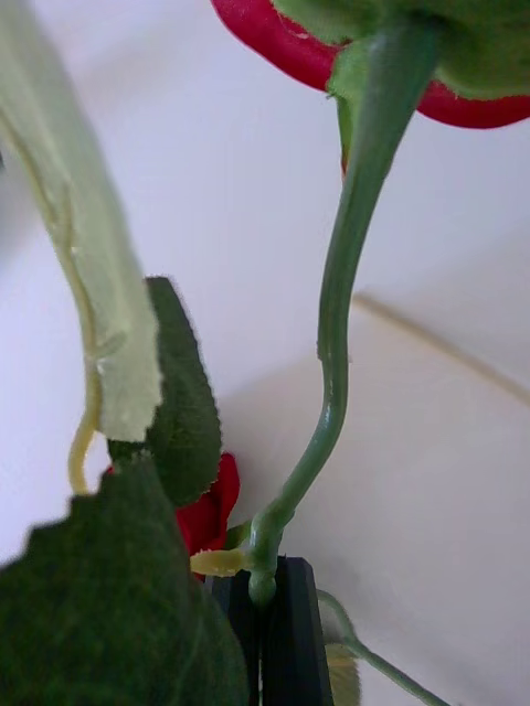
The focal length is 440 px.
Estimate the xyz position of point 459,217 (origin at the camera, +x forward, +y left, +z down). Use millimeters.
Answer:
(199, -91, -63)

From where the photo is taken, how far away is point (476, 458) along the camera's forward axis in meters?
0.204

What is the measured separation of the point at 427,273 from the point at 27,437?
0.232m

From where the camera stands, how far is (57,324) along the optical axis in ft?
0.775

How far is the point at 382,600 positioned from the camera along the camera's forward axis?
0.710 ft

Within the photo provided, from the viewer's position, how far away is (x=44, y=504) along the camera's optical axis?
245 millimetres

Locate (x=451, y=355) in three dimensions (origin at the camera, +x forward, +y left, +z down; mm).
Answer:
(203, -89, 1)

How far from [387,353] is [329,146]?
103mm

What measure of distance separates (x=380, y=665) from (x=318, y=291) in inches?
7.60

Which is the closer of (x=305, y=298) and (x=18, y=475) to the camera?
(x=305, y=298)

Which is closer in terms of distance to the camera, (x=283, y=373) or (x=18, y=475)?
(x=283, y=373)

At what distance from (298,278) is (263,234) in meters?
0.028

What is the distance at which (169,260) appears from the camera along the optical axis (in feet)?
0.732

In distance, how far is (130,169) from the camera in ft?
0.733

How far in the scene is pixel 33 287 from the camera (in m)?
0.237

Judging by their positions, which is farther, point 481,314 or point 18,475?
point 18,475

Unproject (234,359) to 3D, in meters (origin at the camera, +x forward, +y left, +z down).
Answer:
(0.221, 0.014, 0.003)

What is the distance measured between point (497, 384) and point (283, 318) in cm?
10.5

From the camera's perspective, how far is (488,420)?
0.202 metres

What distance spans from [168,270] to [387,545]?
0.582 feet

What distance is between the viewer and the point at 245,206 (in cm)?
21.5
